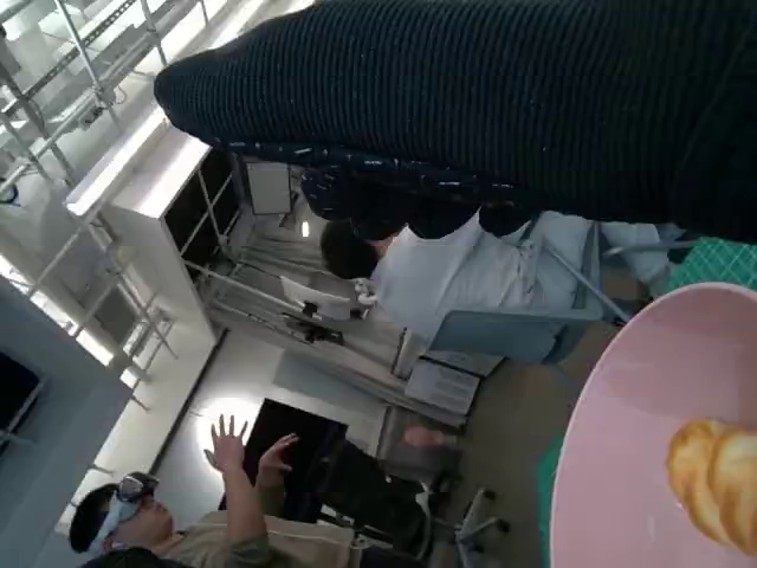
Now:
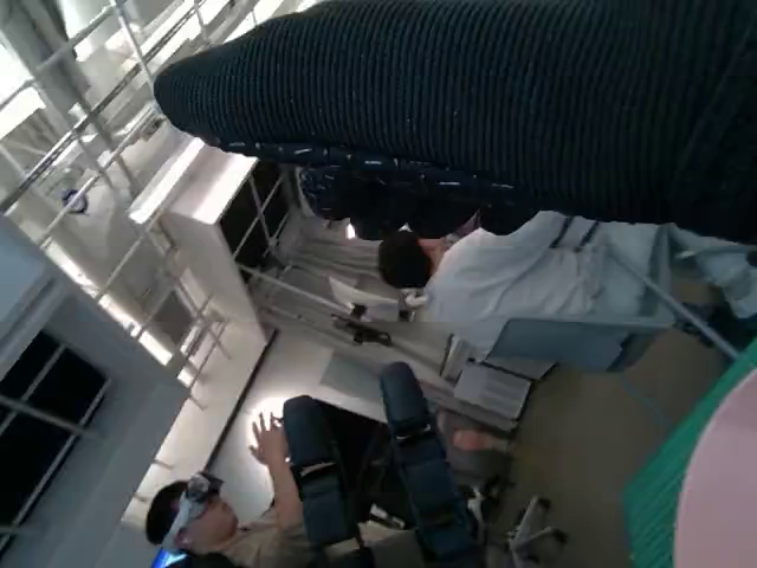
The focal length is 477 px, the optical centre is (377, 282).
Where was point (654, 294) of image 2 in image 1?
[585, 288]
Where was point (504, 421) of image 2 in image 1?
[454, 418]
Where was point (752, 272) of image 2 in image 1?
[672, 269]
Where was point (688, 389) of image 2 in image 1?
hidden
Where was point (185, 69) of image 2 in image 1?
on the gripper
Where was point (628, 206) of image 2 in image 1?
on the gripper
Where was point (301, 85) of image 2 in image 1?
on the gripper
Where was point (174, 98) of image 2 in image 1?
on the gripper
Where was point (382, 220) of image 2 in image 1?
on the gripper
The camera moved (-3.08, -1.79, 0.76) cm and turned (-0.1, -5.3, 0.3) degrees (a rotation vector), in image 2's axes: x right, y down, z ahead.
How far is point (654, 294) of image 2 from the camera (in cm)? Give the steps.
Same point in image 1: (585, 288)
Lens distortion: small
Without the rotation = (585, 288) rotated by (0.1, 5.3, -0.3) degrees = (640, 286)
Disparity in x = 640 - 654 = -14 px
Pixels from centre = 640 - 377 = 263 px
Depth = (focal length × move right - pixels from centre × move ahead) / disparity = (477 × (-3.08) - 263 × 0.76) / (-14) = (-1469.16 - 199.88) / (-14) = -1669.04 / (-14) = 119.2 cm
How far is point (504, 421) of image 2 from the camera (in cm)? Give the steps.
Same point in image 1: (454, 418)
Lens distortion: small
Without the rotation = (454, 418) rotated by (0.1, 5.3, -0.3) degrees = (501, 419)
Disparity in x = 501 - 504 = -3 px, too small to triangulate
Depth ≈ 359.4 cm
